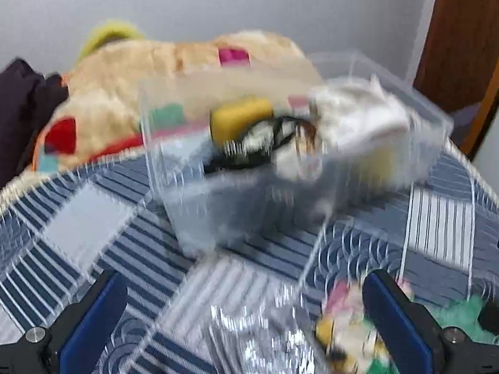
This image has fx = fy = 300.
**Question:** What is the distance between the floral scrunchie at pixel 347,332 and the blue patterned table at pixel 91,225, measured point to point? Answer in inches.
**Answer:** Between the floral scrunchie at pixel 347,332 and the blue patterned table at pixel 91,225, the distance is 8.6 in.

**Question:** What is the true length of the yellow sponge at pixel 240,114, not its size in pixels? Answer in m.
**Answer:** Taking its longest dimension, the yellow sponge at pixel 240,114 measures about 0.068 m.

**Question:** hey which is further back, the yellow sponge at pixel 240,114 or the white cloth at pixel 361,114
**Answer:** Of the yellow sponge at pixel 240,114 and the white cloth at pixel 361,114, the more distant from the viewpoint is the yellow sponge.

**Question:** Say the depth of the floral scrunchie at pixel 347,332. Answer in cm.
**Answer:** In camera coordinates, the floral scrunchie at pixel 347,332 has a depth of 15.9 cm.

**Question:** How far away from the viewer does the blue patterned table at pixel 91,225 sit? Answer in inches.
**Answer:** The blue patterned table at pixel 91,225 lies at roughly 9.2 in from the camera.

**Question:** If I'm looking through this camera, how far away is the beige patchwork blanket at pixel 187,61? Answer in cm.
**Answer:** The beige patchwork blanket at pixel 187,61 appears at a camera distance of 67.2 cm.

